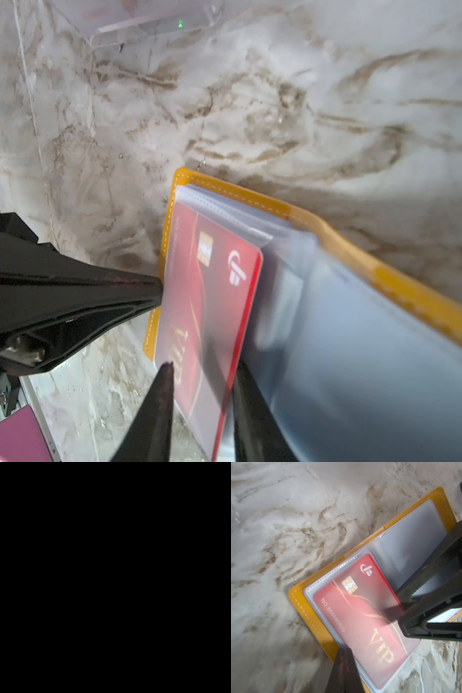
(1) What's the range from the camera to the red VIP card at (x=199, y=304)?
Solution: around 10.0 cm
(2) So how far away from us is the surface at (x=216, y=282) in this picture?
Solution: around 9.2 cm
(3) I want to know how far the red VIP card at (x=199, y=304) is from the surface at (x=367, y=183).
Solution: around 6.9 cm
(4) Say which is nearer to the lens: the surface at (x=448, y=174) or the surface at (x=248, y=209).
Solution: the surface at (x=448, y=174)
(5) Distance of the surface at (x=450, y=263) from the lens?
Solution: around 7.7 cm
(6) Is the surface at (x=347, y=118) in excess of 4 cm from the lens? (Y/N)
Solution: Y
